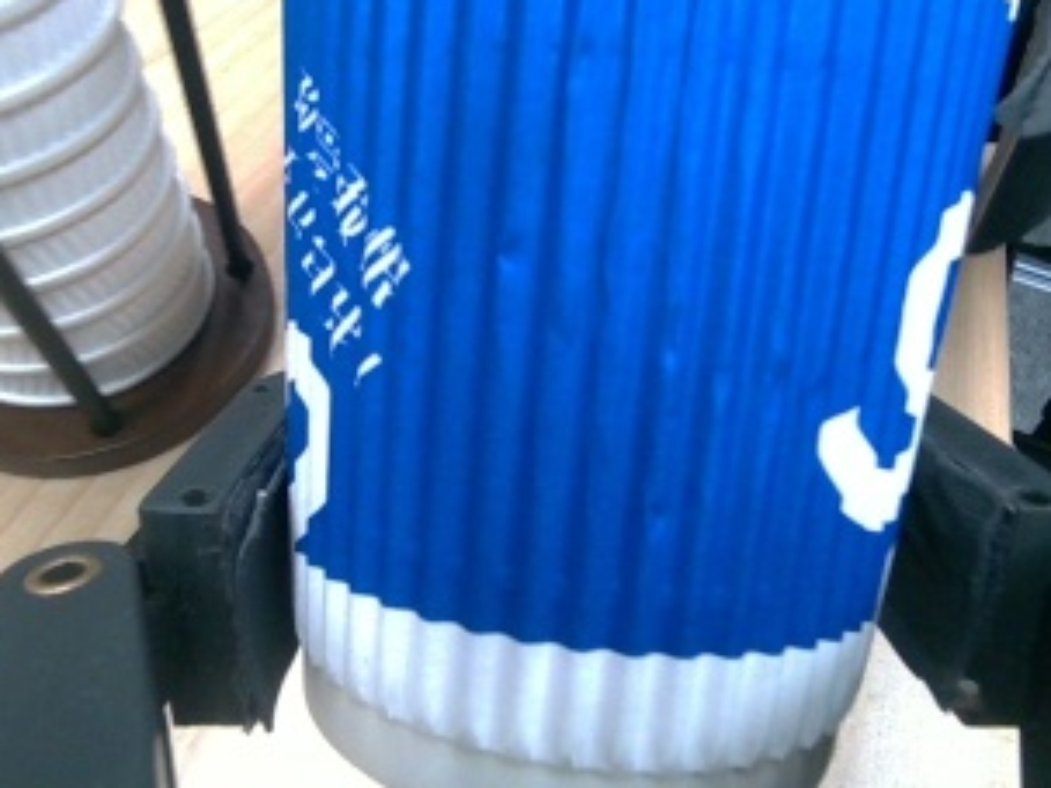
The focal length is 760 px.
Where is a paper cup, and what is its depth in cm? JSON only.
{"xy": [633, 154], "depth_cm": 4.8}
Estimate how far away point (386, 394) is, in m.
0.06
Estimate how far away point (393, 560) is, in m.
0.06
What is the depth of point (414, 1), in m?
0.05
